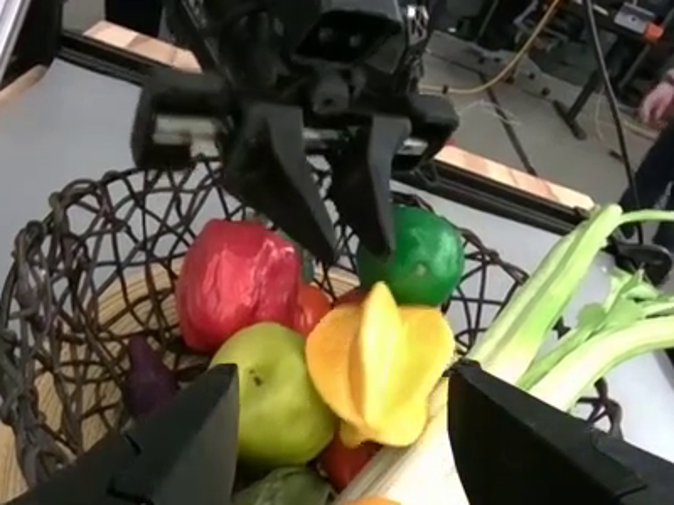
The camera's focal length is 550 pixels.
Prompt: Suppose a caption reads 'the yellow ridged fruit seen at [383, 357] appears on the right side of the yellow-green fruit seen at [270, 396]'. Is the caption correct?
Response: yes

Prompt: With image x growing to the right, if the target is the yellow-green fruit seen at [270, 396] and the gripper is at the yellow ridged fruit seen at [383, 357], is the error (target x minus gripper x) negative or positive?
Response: negative

